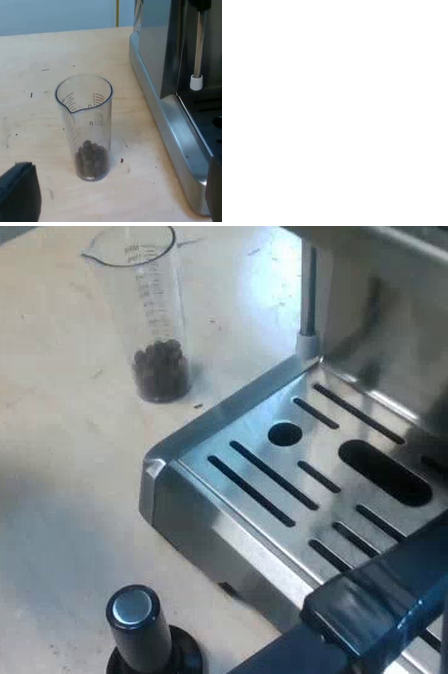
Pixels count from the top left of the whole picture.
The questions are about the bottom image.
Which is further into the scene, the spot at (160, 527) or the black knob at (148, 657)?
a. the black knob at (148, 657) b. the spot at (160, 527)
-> b. the spot at (160, 527)
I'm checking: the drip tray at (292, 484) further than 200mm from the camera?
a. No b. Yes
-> b. Yes
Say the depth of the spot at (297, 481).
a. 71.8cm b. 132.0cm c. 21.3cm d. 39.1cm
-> d. 39.1cm
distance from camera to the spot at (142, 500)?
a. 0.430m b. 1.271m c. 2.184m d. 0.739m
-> a. 0.430m
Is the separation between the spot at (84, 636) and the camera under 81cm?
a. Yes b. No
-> a. Yes
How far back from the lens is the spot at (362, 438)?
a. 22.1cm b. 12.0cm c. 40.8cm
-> c. 40.8cm
